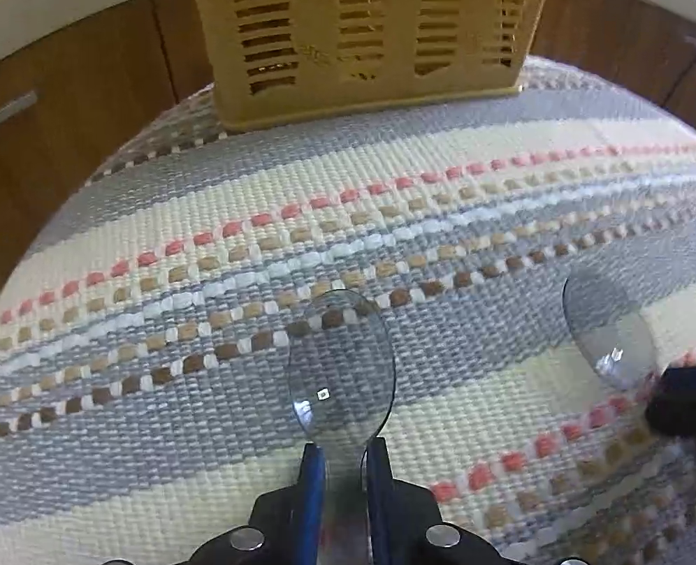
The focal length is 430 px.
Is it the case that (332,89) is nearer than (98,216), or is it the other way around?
(98,216)

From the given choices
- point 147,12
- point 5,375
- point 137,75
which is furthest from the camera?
point 137,75

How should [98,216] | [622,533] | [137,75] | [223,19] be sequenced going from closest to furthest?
1. [622,533]
2. [223,19]
3. [98,216]
4. [137,75]

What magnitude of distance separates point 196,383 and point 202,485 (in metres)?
0.036

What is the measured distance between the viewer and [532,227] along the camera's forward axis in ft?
0.582

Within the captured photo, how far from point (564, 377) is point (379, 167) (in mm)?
121

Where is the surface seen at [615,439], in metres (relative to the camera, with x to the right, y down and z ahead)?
(0.097, 0.053, 0.126)

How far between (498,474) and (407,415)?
0.118 ft

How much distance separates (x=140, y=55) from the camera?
0.881 feet

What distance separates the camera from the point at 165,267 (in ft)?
0.541

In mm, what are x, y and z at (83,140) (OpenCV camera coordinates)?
(-219, -128, 299)

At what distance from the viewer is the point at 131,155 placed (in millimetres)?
205

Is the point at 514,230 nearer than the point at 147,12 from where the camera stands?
Yes

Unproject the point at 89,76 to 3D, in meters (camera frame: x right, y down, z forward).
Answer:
(-0.194, -0.167, 0.259)

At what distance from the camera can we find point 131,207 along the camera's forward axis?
0.184m

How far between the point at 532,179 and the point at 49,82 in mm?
332

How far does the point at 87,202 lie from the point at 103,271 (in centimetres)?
5.1

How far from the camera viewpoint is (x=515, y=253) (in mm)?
169

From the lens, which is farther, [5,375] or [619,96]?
[619,96]

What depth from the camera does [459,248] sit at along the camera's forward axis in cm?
17.0

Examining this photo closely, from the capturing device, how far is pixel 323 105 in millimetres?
213

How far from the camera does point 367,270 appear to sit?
0.533ft

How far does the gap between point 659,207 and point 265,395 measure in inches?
8.87
